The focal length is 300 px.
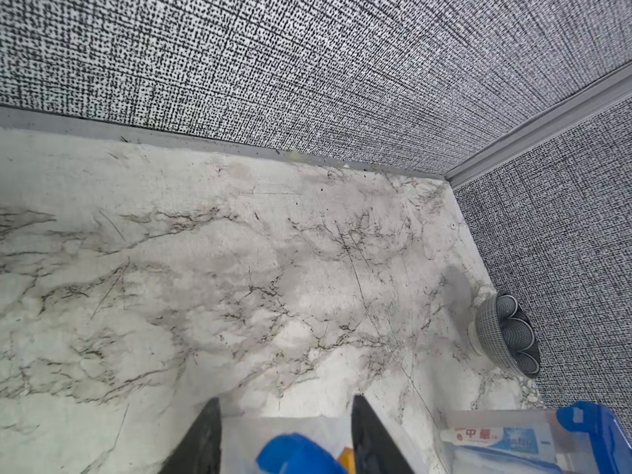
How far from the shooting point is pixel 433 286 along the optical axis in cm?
47.1

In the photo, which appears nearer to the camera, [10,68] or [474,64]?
[10,68]

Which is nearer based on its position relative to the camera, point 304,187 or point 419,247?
point 304,187

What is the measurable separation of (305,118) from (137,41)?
18.9cm

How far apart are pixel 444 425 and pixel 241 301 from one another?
288 millimetres

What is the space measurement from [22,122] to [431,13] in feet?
1.177

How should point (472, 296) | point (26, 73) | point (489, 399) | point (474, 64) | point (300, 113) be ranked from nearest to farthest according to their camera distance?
point (26, 73) < point (300, 113) < point (474, 64) < point (489, 399) < point (472, 296)

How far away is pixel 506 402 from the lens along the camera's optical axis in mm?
490

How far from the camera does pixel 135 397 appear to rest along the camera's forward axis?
0.581 ft

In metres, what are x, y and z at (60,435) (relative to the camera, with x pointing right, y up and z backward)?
(-0.141, -0.102, -0.148)

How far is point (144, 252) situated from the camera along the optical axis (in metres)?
0.211

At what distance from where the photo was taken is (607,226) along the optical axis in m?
0.569

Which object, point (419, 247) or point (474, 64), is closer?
point (474, 64)

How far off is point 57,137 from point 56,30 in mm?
65

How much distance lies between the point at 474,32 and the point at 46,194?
427mm

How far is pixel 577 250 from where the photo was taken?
1.957 ft

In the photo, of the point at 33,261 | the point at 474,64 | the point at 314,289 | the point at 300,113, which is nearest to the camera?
the point at 33,261

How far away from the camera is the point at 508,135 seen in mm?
627

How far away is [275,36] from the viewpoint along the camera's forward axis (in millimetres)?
255

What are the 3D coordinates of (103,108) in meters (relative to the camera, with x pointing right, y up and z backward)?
(-0.180, 0.101, -0.234)

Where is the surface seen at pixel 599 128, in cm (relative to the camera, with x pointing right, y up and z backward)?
(47.1, 17.1, -56.8)

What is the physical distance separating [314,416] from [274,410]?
0.040 meters

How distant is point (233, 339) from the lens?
0.768 feet
